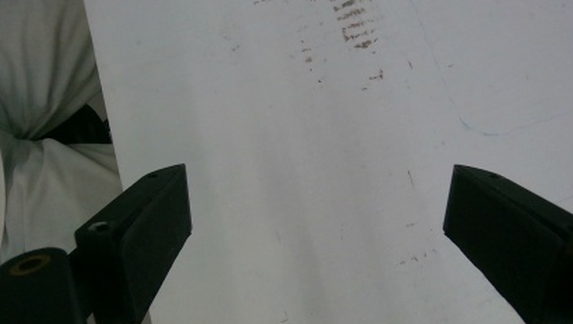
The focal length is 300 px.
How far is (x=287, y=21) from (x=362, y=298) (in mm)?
253

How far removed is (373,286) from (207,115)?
20.2 cm

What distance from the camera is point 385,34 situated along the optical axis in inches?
11.27

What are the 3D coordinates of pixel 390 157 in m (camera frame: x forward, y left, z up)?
(0.267, -0.092, 0.004)

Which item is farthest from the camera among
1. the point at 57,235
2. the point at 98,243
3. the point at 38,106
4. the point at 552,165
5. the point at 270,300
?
the point at 38,106

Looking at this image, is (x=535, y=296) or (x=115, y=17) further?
(x=115, y=17)

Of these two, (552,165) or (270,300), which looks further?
(552,165)

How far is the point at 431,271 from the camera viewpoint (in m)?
0.252

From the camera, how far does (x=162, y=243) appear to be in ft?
0.260

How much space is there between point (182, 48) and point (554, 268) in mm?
290

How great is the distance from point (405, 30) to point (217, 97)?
18.9 centimetres

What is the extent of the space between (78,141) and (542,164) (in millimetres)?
611

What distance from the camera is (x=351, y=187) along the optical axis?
0.260 meters

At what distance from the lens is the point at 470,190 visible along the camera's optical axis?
0.085 metres

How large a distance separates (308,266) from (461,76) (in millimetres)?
225

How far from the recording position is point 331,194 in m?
0.259

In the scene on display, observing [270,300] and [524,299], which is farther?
[270,300]

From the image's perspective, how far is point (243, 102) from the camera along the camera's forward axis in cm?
26.9

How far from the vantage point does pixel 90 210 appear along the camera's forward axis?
1.221 feet

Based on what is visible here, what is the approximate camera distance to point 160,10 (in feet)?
0.923

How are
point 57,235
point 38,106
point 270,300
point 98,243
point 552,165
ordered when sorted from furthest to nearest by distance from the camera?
point 38,106 → point 57,235 → point 552,165 → point 270,300 → point 98,243

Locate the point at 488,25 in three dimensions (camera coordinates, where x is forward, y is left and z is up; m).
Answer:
(0.293, -0.197, 0.133)

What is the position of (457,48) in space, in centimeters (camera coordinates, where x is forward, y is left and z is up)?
(28.7, -16.4, 10.9)
